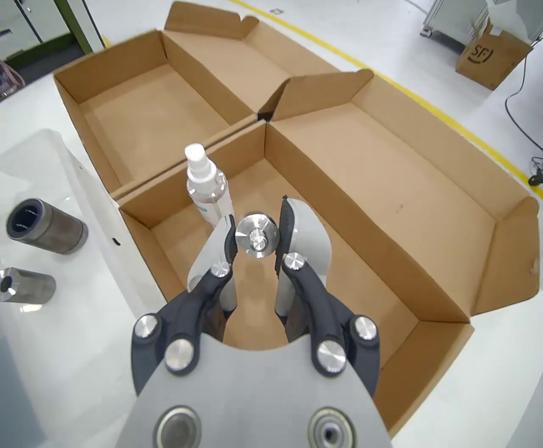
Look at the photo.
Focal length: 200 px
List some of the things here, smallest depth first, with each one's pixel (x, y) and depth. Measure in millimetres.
- clear spray bottle: [207, 186], 181 mm
- brown SF cardboard box: [428, 234], 222 mm
- brown SF cardboard box: [135, 105], 371 mm

